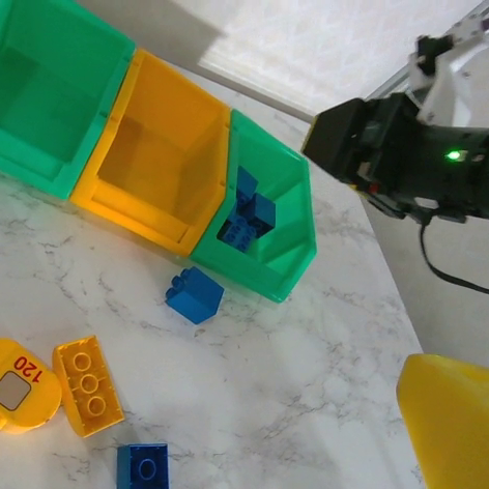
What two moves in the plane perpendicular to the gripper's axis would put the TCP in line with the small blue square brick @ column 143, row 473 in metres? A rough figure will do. left: 0.04 m, down: 0.20 m
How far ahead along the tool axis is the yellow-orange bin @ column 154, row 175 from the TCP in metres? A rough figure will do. approx. 0.36 m
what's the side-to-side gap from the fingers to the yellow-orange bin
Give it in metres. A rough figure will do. left: 0.05 m
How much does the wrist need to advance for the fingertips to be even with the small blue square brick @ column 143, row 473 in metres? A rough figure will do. approx. 0.10 m
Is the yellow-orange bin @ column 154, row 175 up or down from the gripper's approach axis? down
